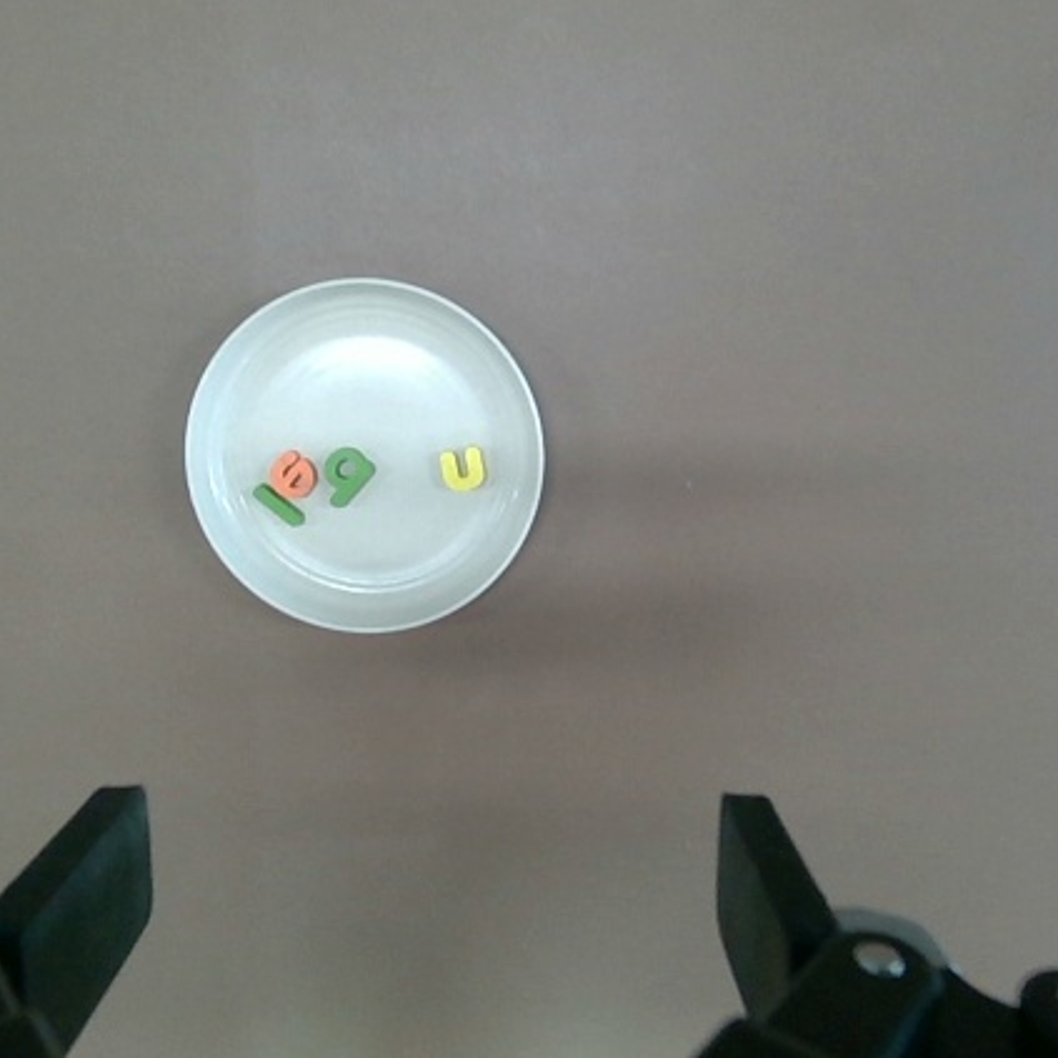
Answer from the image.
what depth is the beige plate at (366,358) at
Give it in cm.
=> 54.4
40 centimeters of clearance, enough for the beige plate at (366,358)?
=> Yes
